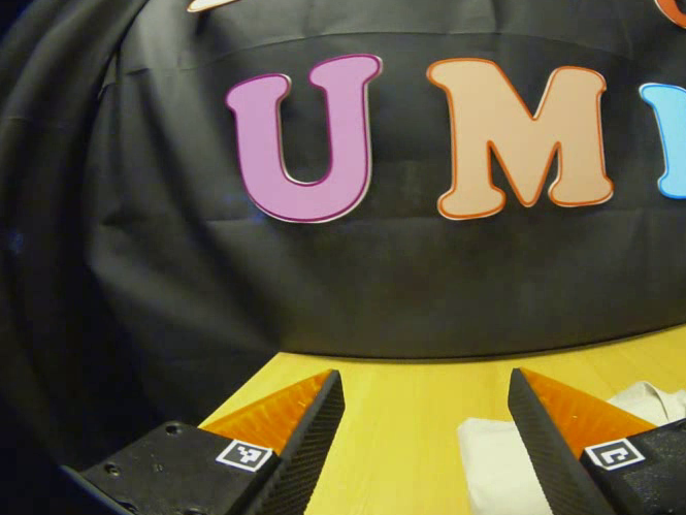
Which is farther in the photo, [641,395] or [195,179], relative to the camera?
[195,179]

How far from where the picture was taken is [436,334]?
596 millimetres

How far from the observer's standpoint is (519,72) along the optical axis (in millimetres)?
428

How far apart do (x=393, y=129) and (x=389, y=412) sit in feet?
1.72

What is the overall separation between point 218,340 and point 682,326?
1.07m

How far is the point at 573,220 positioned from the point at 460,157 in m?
0.24

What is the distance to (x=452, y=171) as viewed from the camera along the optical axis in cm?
50.1

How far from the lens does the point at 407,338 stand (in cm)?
61.3

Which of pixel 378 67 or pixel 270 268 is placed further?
pixel 270 268

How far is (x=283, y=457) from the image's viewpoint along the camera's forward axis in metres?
0.08

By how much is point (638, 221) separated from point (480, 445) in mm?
530

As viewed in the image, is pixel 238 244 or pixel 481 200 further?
pixel 238 244

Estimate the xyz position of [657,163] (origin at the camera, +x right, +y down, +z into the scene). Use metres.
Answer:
(0.585, -0.199, 0.388)

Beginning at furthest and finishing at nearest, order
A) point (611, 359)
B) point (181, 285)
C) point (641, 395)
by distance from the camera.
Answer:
point (181, 285), point (611, 359), point (641, 395)

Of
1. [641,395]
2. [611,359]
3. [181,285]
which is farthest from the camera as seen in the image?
[181,285]

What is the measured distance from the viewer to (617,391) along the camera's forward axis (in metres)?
0.36

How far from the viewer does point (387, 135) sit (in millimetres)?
503

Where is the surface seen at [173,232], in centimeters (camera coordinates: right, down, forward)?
(-36.9, -5.0, 64.4)

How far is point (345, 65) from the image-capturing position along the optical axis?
0.48 meters

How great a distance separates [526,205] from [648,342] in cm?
44.6

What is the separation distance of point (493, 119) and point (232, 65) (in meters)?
0.51

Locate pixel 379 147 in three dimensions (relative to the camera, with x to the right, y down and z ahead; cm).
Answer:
(5.3, -20.4, 51.1)

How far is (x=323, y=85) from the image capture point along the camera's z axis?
0.49 metres
